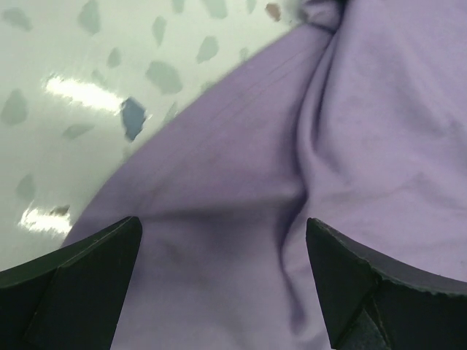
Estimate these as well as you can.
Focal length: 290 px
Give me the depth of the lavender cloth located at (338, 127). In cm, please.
17.7
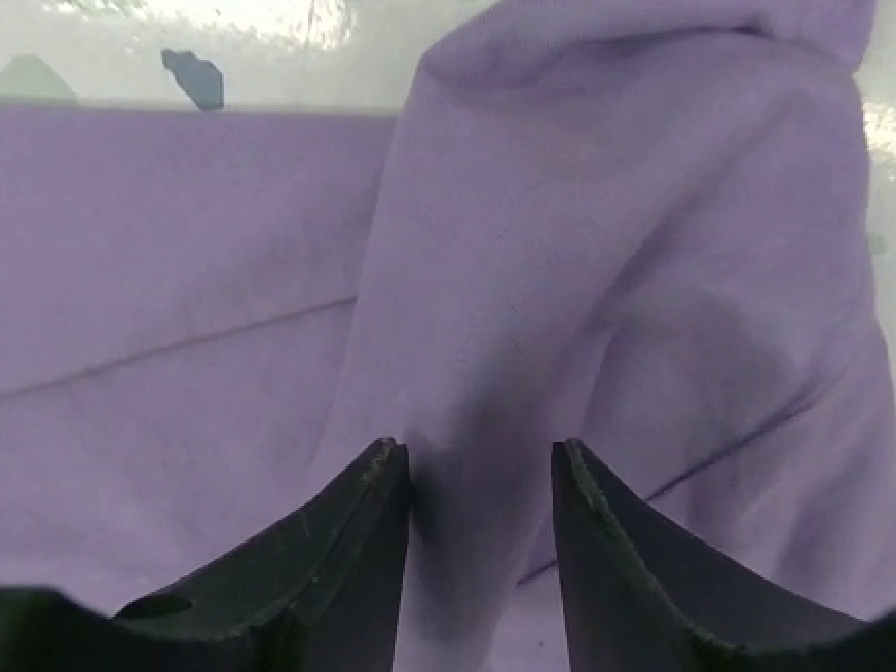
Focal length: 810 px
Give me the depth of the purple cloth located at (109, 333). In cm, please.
18.9
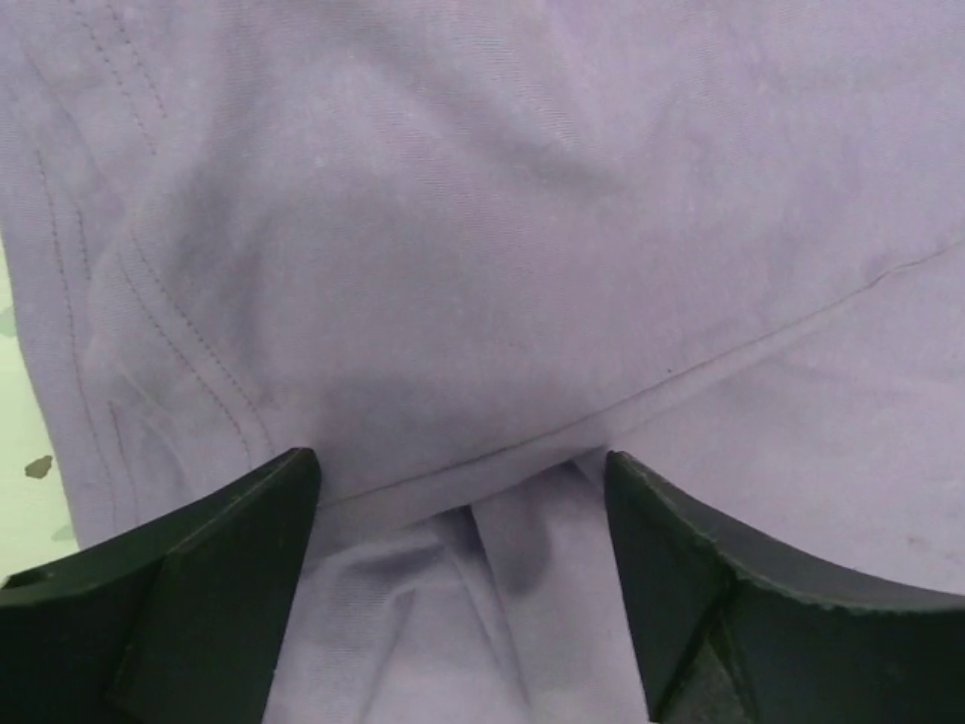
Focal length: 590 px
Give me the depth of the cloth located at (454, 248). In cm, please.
15.0
